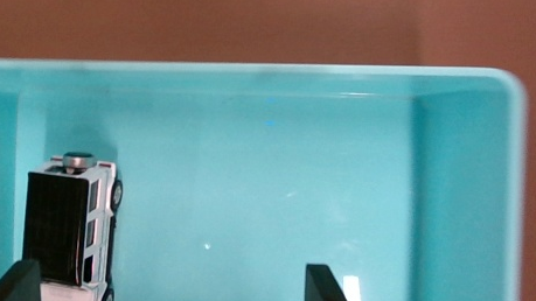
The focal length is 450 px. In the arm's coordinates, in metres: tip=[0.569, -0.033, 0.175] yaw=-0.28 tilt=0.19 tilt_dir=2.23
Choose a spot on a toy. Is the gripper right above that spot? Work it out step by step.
Toy: pixel (75, 191)
Going straight down, the gripper lands at: (219, 198)
Error right in the picture: about -0.081 m
Error up in the picture: about 0.012 m
Picture right, in the arm's axes = (cos(yaw), sin(yaw)) = (cos(-0.28), sin(-0.28)) = (0.961, -0.276)
Picture up, in the arm's axes = (-sin(yaw), cos(yaw)) = (0.276, 0.961)
Move = error right * picture right + error up * picture up = -0.081 * (0.961, -0.276) + 0.012 * (0.276, 0.961) = (-0.075, 0.034) m
New position = tip + move = (0.569, -0.033) + (-0.075, 0.034) = (0.494, 0.001) m
Length of the move = sqrt((-0.075)^2 + 0.034^2) = 0.082 m
Lined up (within 0.02 m)? 0.082 >= 0.02, so no
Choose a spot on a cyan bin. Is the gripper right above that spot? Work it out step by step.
Cyan bin: pixel (264, 170)
Going straight down, the gripper lands at: (219, 198)
Error right in the picture: about 0.029 m
Error up in the picture: about 0.019 m
Picture right, in the arm's axes = (cos(yaw), sin(yaw)) = (cos(-0.28), sin(-0.28)) = (0.961, -0.276)
Picture up, in the arm's axes = (-sin(yaw), cos(yaw)) = (0.276, 0.961)
Move = error right * picture right + error up * picture up = 0.029 * (0.961, -0.276) + 0.019 * (0.276, 0.961) = (0.033, 0.010) m
New position = tip + move = (0.569, -0.033) + (0.033, 0.010) = (0.602, -0.023) m
Length of the move = sqrt(0.033^2 + 0.010^2) = 0.034 m
Lined up (within 0.02 m)? 0.034 >= 0.02, so no
